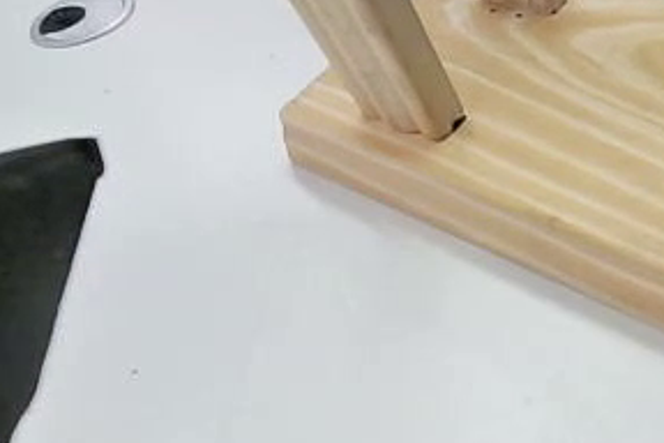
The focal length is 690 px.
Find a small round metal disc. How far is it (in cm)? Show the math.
Location: (86, 17)
Endpoints: (31, 35), (131, 2)
Size in pixels = sqrt((131 - 31)^2 + (35 - 2)^2) = 105 px
Actual size: about 5.7 cm
Depth = focal length * actual size / size in pixels = 690 * 5.7 / 105 = 37.5 cm
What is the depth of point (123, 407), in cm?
21.3
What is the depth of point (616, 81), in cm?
25.4
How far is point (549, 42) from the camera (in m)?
0.276
